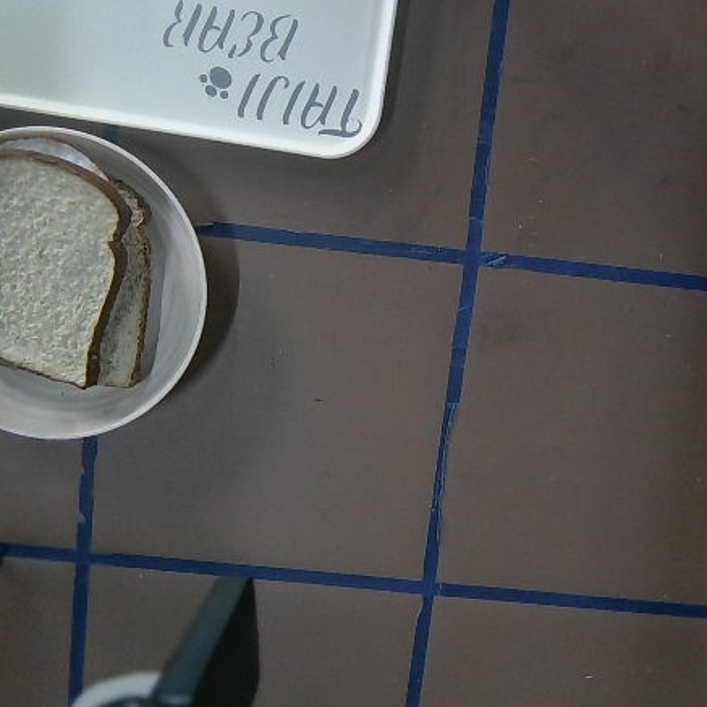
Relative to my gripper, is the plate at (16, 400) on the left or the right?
Left

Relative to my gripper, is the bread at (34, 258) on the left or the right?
Left

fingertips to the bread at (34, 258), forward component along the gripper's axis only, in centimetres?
30.3 centimetres

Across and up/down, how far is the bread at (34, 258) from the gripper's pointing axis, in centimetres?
Left 25.0 centimetres, up 6.8 centimetres

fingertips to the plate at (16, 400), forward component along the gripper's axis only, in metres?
0.342 metres

